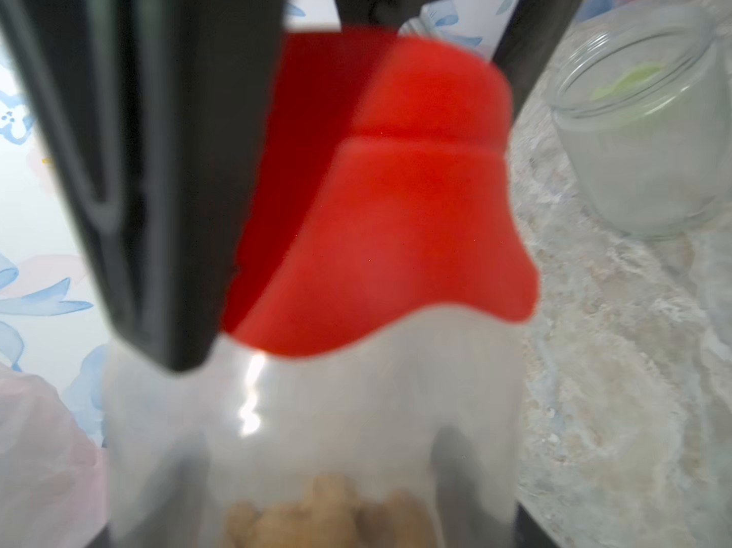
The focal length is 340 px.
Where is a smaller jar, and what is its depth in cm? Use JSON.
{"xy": [639, 90], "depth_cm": 18.6}
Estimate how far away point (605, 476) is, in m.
0.20
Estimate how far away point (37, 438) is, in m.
0.14
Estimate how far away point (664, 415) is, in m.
0.20
